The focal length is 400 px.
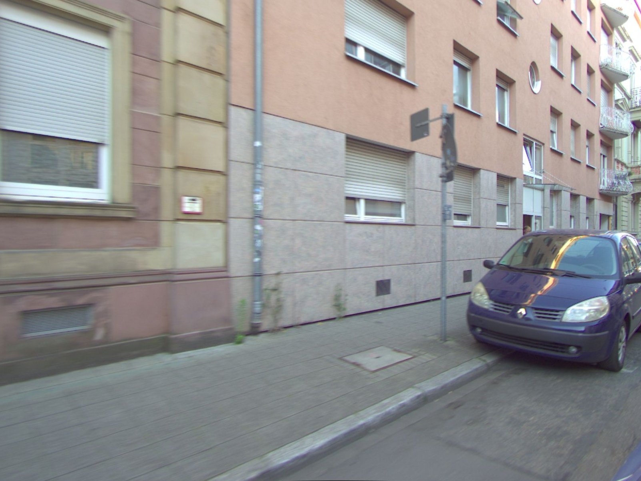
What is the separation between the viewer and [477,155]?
380 inches

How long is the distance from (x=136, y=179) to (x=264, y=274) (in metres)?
2.00

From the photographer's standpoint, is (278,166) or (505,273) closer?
(505,273)

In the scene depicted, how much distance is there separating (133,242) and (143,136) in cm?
117

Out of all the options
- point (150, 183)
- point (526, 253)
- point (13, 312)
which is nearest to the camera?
point (13, 312)

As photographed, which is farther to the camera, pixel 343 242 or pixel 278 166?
pixel 343 242

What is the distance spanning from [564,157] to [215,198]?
44.8ft

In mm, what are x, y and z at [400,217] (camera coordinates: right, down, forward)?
(1639, -447, 8063)

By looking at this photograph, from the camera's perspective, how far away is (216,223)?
509cm

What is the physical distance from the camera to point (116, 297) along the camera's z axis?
4408mm

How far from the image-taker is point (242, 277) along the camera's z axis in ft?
17.8

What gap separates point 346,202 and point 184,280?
3.36 metres

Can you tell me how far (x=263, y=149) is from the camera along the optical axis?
18.4 ft

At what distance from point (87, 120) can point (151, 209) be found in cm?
111

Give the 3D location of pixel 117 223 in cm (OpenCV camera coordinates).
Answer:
(-223, -19, 452)

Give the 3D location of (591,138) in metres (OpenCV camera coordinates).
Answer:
(12.00, -4.33, 16.97)

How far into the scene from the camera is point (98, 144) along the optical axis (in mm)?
4557

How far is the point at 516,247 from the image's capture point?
5.87 metres

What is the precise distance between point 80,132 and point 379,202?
16.5ft

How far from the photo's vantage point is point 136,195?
4.65 m

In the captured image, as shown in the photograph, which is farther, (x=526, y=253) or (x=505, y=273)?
(x=526, y=253)

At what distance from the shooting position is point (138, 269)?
4.57 m

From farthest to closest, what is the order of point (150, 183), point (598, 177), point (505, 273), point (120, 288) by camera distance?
point (598, 177)
point (505, 273)
point (150, 183)
point (120, 288)
